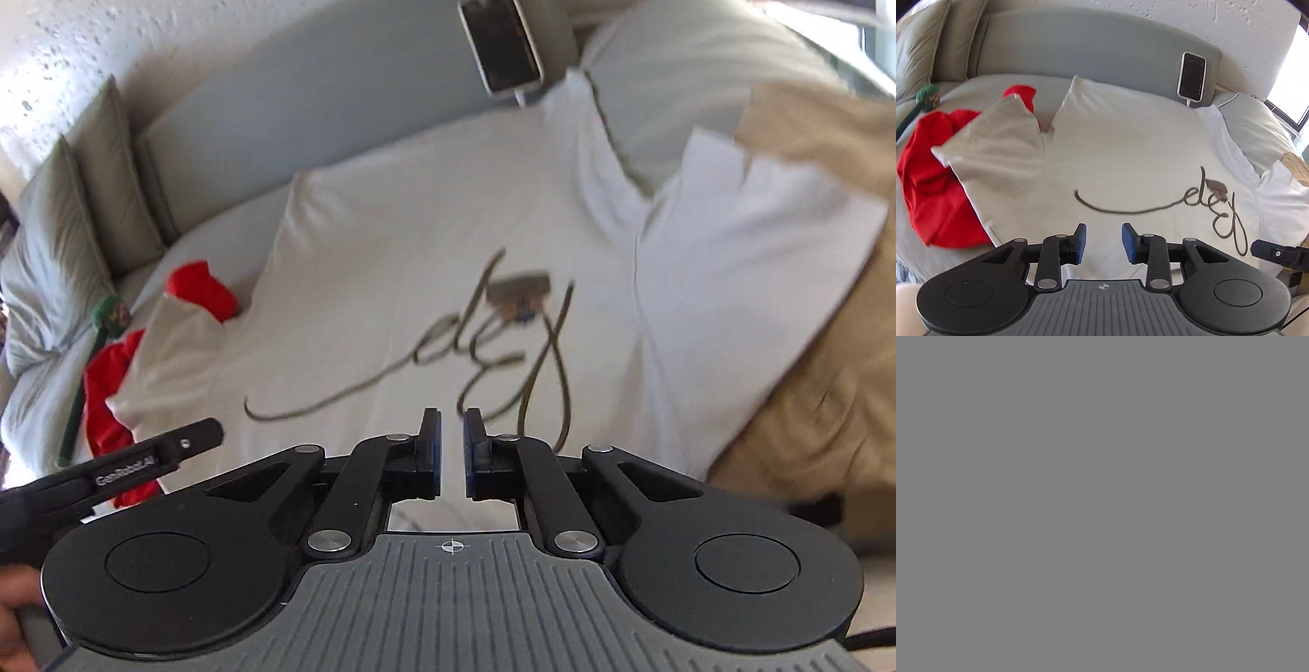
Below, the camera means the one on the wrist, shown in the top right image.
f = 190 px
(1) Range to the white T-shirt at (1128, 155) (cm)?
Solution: 31.3
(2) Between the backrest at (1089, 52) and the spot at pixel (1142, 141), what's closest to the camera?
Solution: spot at pixel (1142, 141)
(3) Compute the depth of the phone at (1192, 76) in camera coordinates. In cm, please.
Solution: 48.8
